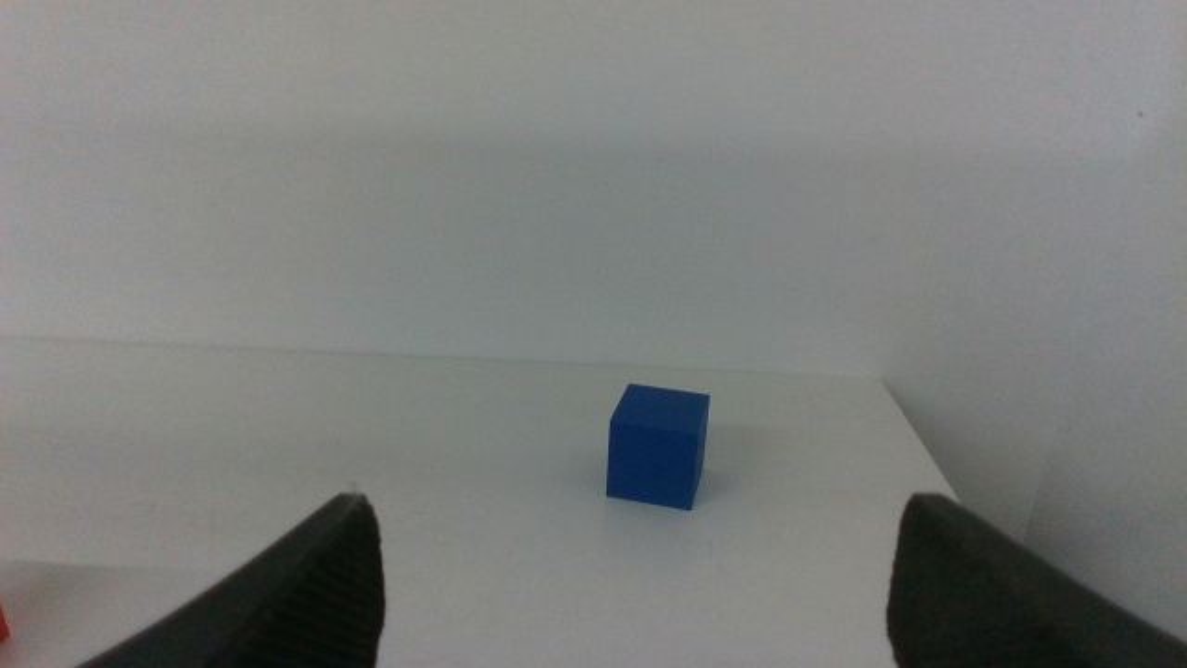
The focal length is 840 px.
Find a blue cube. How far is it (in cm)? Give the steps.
Location: (661, 416)
Endpoints: (648, 502), (664, 388)
Size in the image = √((664 − 648)² + (502 − 388)²) = 115 px
True size ≈ 6.7 cm
Distance = focal length × true size / size in the image = 840 × 6.7 / 115 = 48.9 cm
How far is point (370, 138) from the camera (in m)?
0.603
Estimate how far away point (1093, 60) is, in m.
0.559
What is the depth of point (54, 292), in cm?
66.3
